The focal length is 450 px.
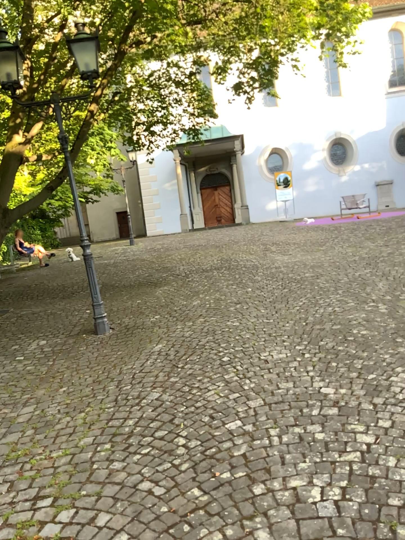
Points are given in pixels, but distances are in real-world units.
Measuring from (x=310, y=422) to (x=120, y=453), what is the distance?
1095 millimetres

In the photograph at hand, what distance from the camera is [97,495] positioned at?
7.18ft

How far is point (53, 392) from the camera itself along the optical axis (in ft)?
12.3

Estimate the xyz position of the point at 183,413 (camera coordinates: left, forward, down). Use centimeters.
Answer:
(12, 293, 98)

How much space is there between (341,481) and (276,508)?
331 millimetres

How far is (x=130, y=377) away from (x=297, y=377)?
144 cm

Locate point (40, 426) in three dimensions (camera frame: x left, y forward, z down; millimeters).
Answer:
(1123, 3102, 1127)

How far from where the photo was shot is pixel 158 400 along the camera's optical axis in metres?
3.20

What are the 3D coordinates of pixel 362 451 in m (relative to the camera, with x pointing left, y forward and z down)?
(-0.79, 2.17, 0.91)

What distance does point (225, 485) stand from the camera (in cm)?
210

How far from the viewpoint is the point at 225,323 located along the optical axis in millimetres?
4992

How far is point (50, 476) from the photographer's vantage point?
2430 millimetres

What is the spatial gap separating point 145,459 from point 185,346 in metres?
2.01

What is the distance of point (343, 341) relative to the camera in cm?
377

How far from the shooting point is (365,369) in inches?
123

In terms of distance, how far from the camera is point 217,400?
119 inches
